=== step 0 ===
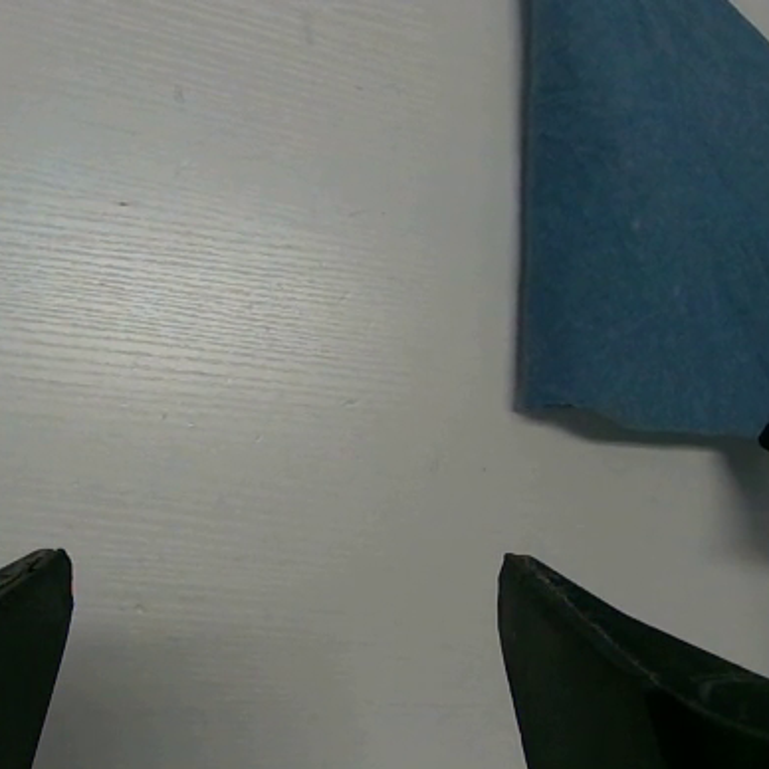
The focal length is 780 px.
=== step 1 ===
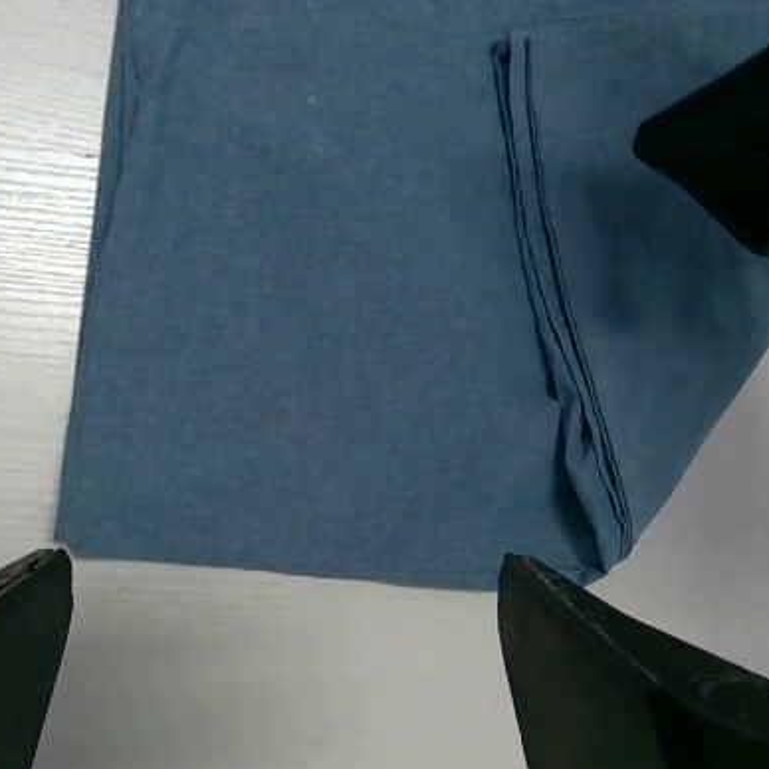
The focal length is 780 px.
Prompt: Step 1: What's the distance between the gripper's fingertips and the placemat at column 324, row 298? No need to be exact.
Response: Roughly 0.19 m.

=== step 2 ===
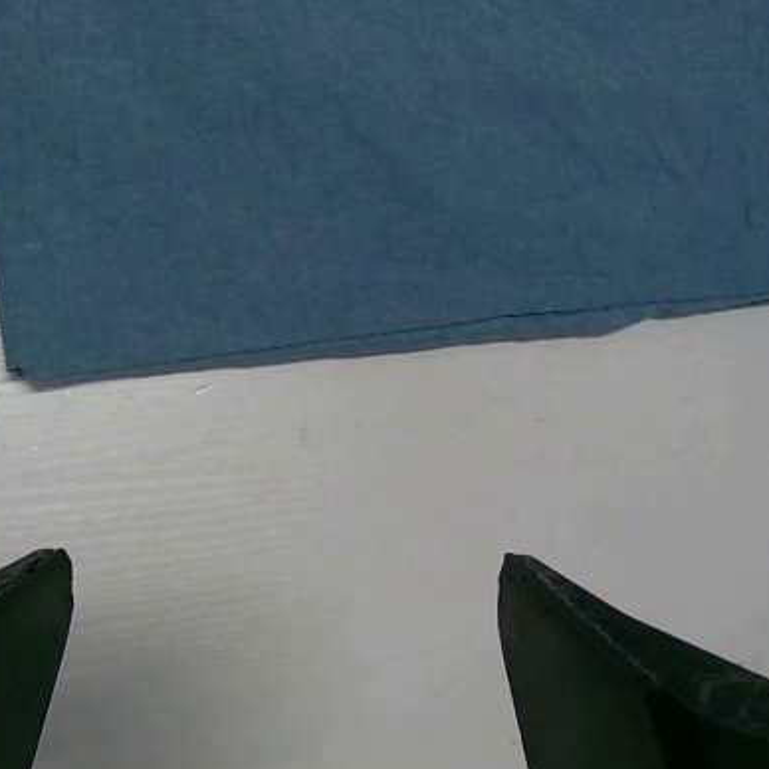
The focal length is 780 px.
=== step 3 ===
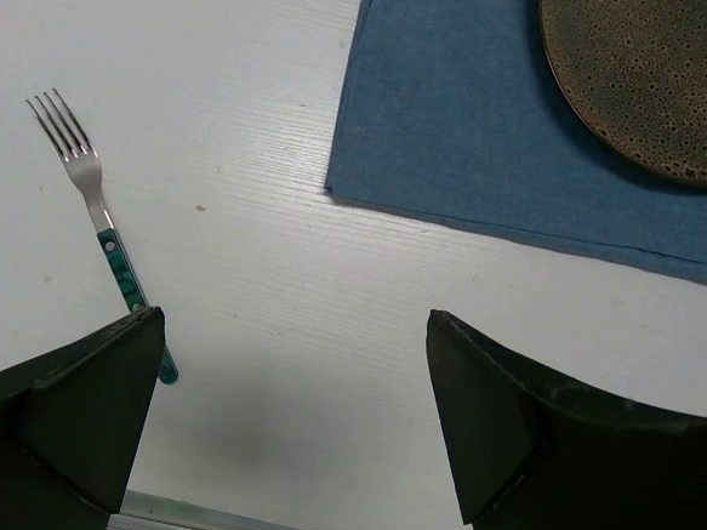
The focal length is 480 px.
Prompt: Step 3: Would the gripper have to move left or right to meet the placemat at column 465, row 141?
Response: Right.

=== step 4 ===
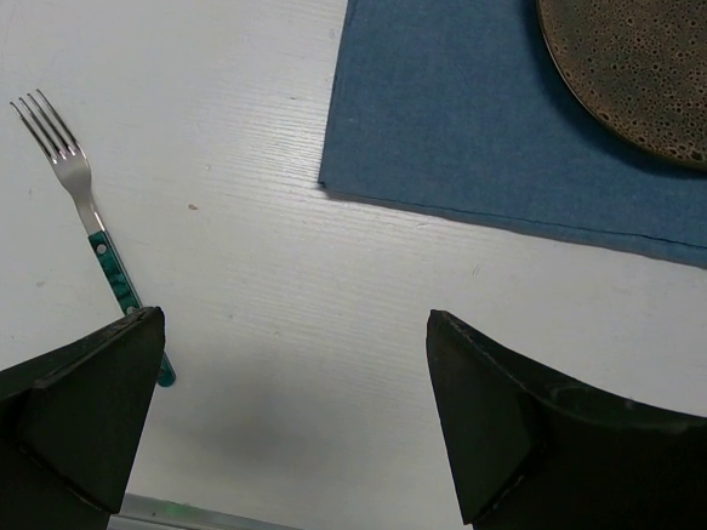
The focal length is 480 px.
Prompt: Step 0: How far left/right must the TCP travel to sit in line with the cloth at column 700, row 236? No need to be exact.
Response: Approximately 0.20 m to the right.

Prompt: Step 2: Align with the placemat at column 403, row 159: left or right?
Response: The placemat at column 403, row 159? right.

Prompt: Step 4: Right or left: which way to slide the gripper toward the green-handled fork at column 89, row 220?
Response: My answer: left.

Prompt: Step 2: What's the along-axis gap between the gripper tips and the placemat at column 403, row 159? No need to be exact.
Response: Around 0.25 m forward.

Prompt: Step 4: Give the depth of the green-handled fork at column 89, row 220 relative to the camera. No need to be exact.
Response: I'd say 0.33 m.

